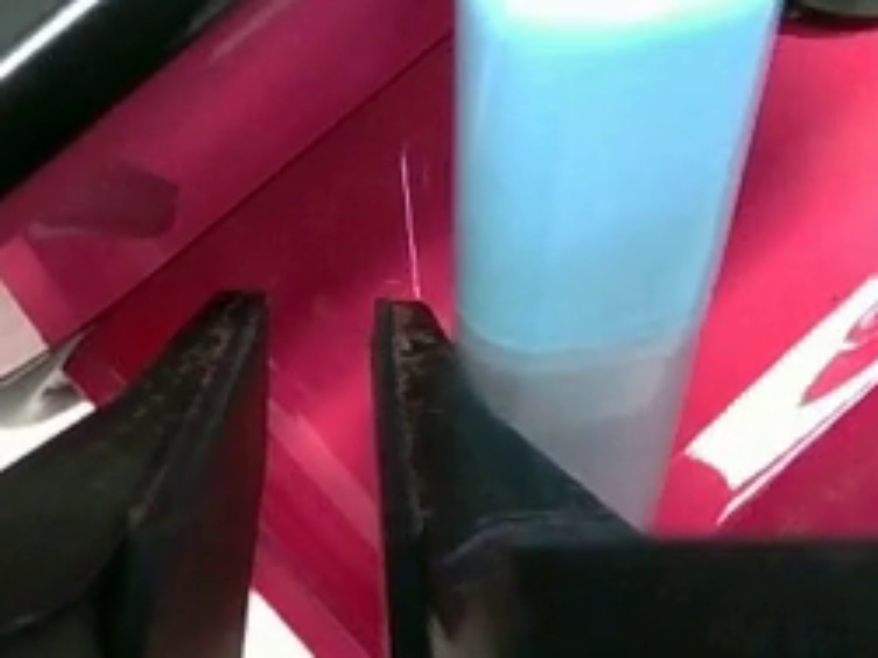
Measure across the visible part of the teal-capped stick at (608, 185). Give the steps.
Physical size ≈ 2.3 cm
Edge pixels: (456, 149), (728, 214)
Apparent size = √((728 - 456)² + (214 - 149)²) = 280 px
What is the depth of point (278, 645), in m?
0.253
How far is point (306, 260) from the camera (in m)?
0.193
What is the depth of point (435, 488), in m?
0.091
